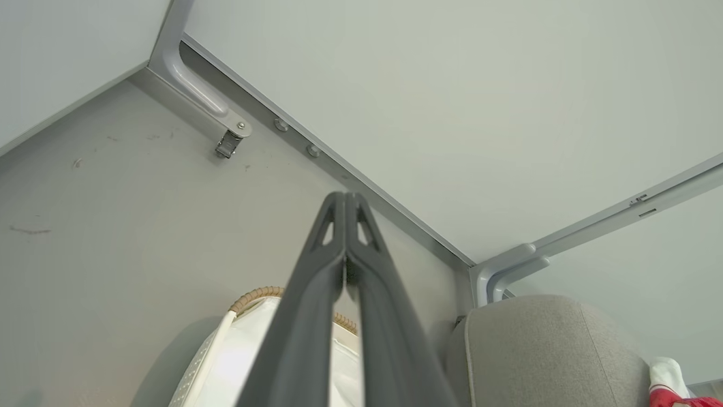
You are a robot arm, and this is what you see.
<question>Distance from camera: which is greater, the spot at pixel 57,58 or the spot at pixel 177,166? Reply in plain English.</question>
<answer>Measured from the camera, the farther of the spot at pixel 57,58 and the spot at pixel 177,166 is the spot at pixel 177,166.</answer>
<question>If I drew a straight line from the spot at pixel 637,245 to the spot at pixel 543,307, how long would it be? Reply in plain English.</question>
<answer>The 3D distance between the spot at pixel 637,245 and the spot at pixel 543,307 comes to 0.402 metres.</answer>
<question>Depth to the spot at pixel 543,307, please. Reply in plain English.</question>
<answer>The z-distance from the camera to the spot at pixel 543,307 is 0.634 metres.</answer>
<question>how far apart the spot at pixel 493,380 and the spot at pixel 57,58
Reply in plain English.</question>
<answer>The vector from the spot at pixel 493,380 to the spot at pixel 57,58 has a length of 0.777 metres.</answer>
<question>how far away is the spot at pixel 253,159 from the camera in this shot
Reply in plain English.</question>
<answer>Looking through the camera, the spot at pixel 253,159 is about 0.686 metres away.</answer>
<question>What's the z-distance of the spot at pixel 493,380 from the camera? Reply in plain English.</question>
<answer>The camera depth at the spot at pixel 493,380 is 0.606 metres.</answer>
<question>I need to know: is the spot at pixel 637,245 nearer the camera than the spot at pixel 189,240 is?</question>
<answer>Nope.</answer>
